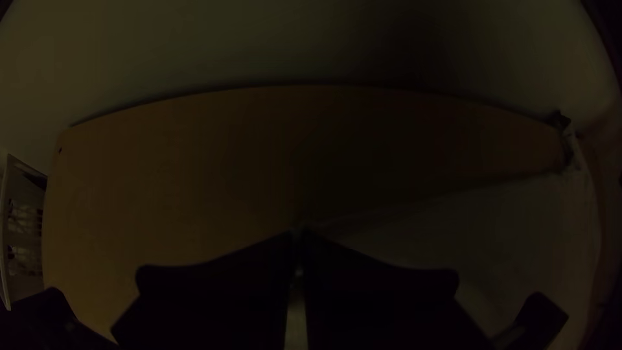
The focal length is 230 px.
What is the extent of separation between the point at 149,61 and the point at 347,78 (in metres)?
0.157

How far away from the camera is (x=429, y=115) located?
0.142 meters

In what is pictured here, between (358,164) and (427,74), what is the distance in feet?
0.401

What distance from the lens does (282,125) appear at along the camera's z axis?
0.139 m

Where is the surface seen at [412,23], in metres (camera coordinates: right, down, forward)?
(0.081, -0.109, 0.114)

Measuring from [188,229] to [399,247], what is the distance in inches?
4.77

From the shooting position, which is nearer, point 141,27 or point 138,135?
point 141,27

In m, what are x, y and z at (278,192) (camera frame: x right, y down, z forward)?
(-0.010, 0.008, 0.126)

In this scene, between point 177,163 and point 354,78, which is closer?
point 177,163

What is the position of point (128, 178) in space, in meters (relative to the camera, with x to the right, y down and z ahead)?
(-0.123, 0.001, 0.130)

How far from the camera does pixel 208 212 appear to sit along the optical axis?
123mm

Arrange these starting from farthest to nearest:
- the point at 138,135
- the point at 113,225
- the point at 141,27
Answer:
the point at 138,135 > the point at 113,225 > the point at 141,27

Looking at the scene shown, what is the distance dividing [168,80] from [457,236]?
24.0 cm

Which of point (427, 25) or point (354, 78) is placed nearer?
point (427, 25)

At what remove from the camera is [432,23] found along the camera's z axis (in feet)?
0.361

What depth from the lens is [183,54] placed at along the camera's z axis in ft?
0.430

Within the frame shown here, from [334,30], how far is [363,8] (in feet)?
0.088

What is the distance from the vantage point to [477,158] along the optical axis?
0.132 metres

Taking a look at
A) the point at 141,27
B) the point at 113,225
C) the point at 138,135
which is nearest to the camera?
the point at 141,27

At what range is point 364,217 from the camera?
0.116m

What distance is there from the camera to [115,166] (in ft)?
0.438

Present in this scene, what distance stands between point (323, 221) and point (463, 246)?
0.093 m

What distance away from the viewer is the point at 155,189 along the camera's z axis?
0.419ft
